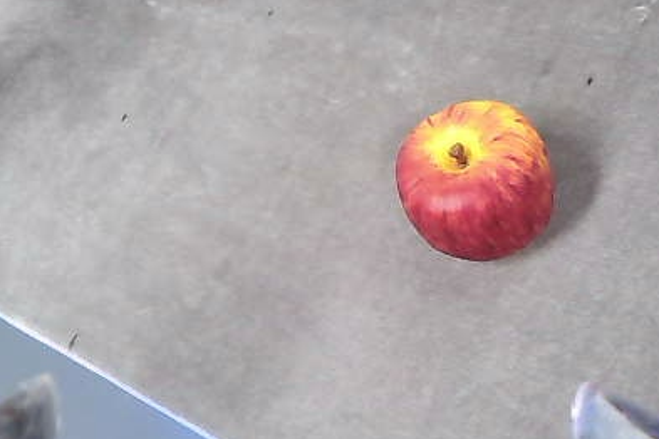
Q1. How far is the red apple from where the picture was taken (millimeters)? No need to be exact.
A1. Approximately 331 mm.

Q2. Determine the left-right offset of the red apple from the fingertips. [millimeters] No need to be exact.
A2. 68 mm right.

